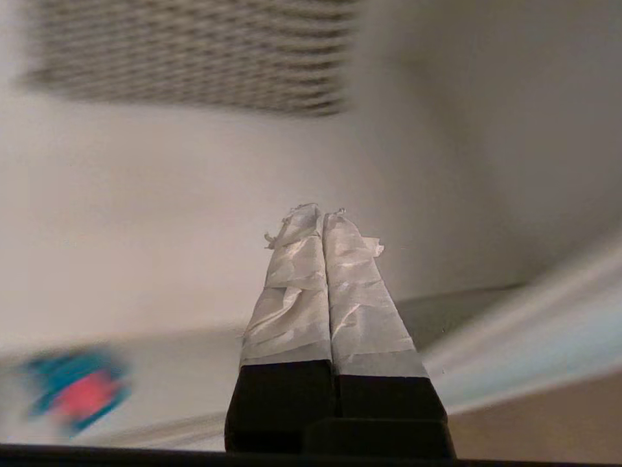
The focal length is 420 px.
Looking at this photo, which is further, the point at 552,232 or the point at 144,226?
the point at 552,232

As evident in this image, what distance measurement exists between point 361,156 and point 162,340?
1.352 ft

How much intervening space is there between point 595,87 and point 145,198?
22.60 inches

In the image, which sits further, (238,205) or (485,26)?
(485,26)

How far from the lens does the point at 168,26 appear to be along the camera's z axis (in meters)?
0.489

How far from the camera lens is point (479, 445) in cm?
99.6

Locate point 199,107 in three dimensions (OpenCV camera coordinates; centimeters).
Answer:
(-15.8, -17.7, 58.4)

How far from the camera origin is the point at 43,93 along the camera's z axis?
1.675 feet

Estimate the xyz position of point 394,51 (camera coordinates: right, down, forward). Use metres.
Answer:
(0.151, -0.333, 0.789)

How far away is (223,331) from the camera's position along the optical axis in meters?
0.408

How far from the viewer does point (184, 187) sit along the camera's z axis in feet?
1.631

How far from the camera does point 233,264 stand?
458mm

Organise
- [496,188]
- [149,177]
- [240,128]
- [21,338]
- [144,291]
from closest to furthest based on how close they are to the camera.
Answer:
[21,338] → [144,291] → [149,177] → [240,128] → [496,188]

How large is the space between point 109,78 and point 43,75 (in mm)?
94

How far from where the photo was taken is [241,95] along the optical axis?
59.3 cm

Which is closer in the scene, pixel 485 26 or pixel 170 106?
pixel 170 106

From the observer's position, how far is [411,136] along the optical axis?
2.432 feet

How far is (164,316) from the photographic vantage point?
39.4cm

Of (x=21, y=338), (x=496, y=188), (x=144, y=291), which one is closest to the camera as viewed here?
(x=21, y=338)

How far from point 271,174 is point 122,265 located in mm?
233

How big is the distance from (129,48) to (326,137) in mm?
300

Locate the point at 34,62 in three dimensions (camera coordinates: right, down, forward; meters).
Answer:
(-0.367, -0.228, 0.532)

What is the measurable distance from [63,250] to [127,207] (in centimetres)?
8.3
